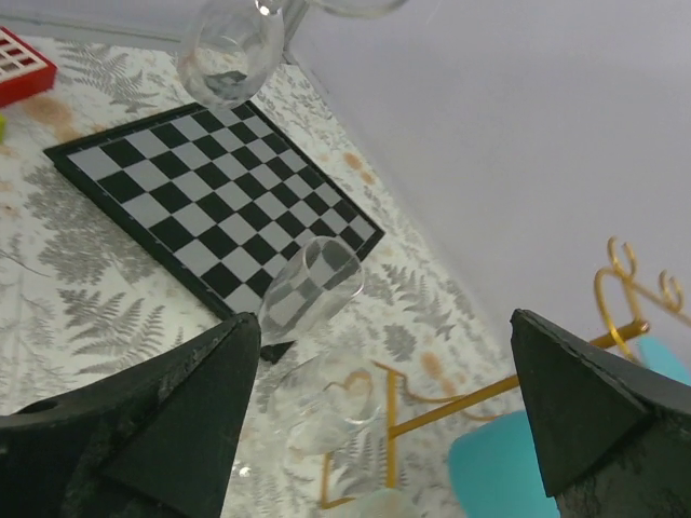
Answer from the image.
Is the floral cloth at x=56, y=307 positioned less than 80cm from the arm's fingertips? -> Yes.
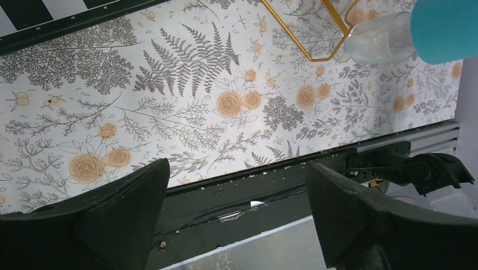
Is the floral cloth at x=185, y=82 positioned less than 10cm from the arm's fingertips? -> No.
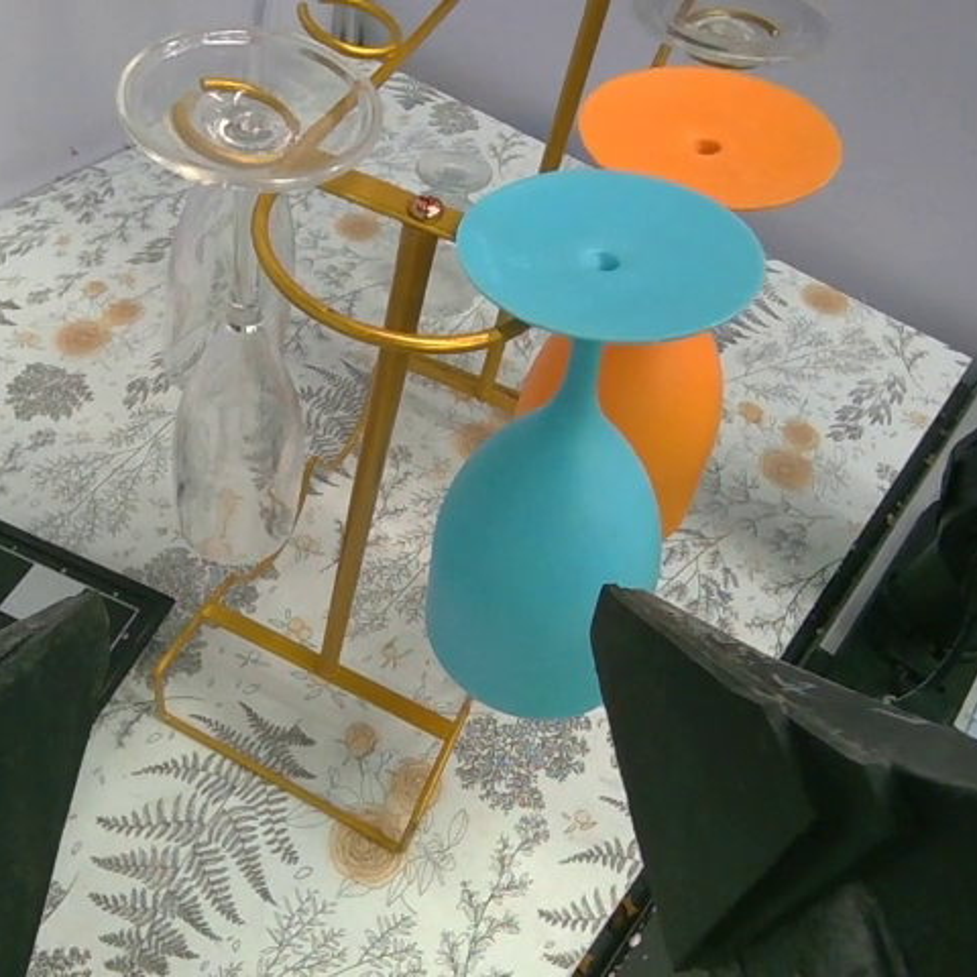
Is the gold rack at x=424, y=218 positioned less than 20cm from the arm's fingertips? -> Yes.
